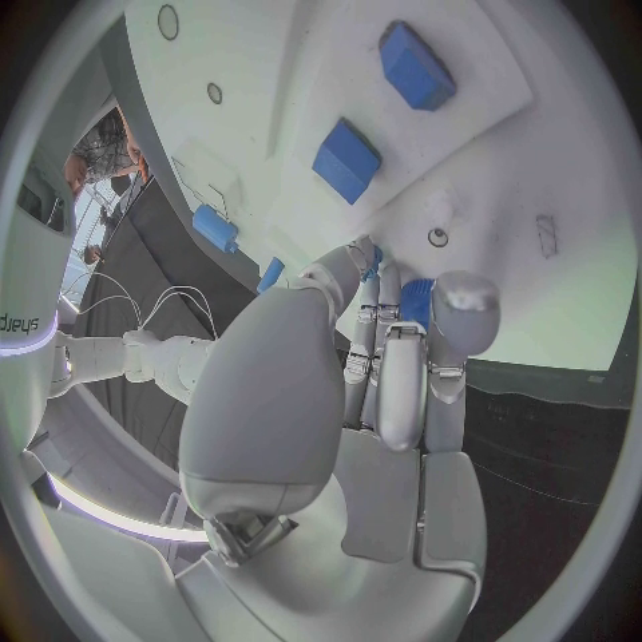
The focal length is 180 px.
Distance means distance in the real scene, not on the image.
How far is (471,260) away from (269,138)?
0.121 m

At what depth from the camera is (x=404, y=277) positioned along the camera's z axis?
0.120 meters

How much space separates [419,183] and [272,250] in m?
0.174

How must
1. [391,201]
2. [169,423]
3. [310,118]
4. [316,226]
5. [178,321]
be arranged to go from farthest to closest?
1. [178,321]
2. [169,423]
3. [316,226]
4. [391,201]
5. [310,118]

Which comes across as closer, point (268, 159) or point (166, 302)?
point (268, 159)

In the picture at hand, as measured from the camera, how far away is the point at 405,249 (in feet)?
0.326

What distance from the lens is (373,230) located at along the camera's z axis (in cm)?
10.3

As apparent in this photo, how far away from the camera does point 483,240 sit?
0.207ft

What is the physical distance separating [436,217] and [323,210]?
0.068 metres

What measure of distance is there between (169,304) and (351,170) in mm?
1481

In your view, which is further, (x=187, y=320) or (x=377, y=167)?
(x=187, y=320)

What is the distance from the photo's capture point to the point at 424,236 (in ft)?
0.277

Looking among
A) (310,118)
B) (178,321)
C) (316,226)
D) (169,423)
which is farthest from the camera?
(178,321)

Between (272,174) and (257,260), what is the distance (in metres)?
0.197

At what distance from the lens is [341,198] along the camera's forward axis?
0.090m

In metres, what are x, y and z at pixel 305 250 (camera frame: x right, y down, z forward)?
(-0.018, -0.053, 0.166)

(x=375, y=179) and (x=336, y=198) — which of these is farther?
(x=336, y=198)

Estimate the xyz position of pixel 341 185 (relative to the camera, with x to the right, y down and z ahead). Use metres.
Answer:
(0.007, -0.042, 0.062)

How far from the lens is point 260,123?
71 millimetres

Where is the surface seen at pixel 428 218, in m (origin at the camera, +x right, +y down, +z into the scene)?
(0.051, -0.040, 0.075)

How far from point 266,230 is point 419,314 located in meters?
0.162

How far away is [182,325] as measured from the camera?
3.602ft

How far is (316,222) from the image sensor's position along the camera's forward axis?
12.4cm
